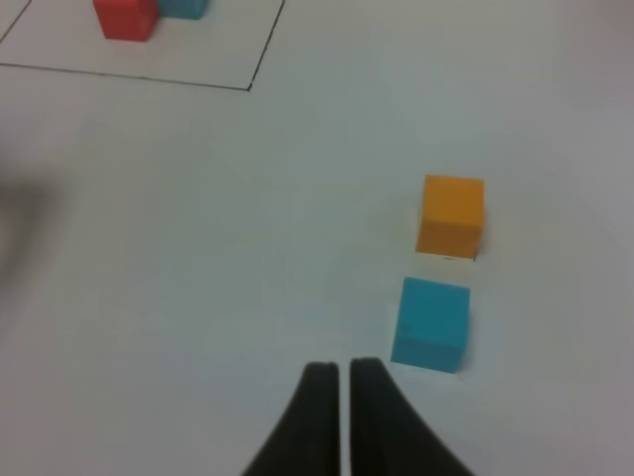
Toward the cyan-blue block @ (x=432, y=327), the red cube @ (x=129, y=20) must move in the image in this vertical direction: down.
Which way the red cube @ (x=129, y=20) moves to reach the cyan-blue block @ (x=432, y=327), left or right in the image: right.
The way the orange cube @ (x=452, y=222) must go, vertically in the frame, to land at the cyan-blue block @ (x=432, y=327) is down.
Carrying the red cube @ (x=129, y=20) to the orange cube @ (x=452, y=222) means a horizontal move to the right in the frame.
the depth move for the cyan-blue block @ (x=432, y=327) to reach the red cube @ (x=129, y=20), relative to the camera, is farther
